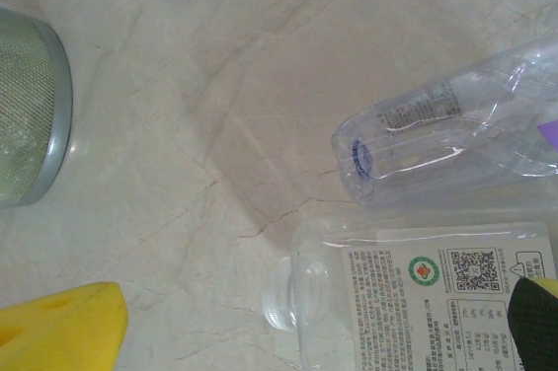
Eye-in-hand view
(1) In the direction the gripper is pointing, would moving 1 in take the fingertips beyond the white label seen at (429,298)?
Solution: No.
(2) to avoid bumping into the white label, should the gripper go left or right?
Solution: left
